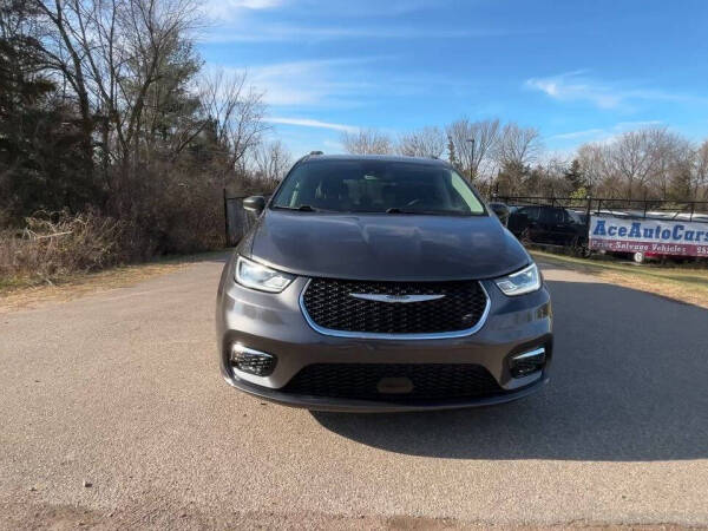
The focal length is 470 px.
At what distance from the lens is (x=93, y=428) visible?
2.80 m

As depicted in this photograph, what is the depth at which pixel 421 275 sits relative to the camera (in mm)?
2466

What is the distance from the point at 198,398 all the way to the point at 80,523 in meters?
1.17

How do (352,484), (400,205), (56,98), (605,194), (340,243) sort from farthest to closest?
(605,194), (56,98), (400,205), (340,243), (352,484)

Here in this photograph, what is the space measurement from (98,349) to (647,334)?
5233 millimetres

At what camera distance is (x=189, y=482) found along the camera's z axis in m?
2.31

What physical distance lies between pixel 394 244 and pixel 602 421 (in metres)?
1.70

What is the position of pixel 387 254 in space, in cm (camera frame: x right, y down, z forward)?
(19, -6, 264)

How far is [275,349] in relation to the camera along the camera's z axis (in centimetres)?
242

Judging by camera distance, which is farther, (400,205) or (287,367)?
(400,205)

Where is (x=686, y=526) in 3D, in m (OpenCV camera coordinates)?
(1.43, 1.13, 1.98)

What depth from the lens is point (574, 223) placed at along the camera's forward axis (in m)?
17.2

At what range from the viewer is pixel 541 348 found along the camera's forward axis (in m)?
2.61

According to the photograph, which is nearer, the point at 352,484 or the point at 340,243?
the point at 352,484

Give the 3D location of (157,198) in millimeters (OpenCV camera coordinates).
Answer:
(-4933, -1679, 12204)

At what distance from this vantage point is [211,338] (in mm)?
4423

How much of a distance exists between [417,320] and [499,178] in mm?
43763

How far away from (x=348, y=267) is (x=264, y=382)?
74 centimetres

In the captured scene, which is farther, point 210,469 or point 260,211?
point 260,211

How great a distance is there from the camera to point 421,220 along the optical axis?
3.36 metres

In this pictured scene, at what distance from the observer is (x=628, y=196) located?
155 ft

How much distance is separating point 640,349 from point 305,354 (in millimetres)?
3464

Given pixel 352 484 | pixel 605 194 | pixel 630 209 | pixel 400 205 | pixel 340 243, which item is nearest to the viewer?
pixel 352 484
